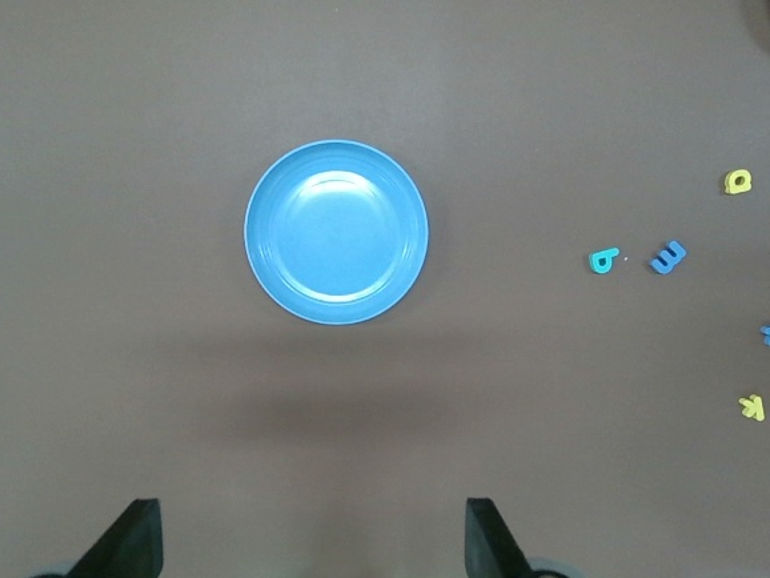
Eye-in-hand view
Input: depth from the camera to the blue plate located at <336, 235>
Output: 57.3 centimeters
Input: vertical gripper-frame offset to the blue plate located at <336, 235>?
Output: Up 11.4 centimeters
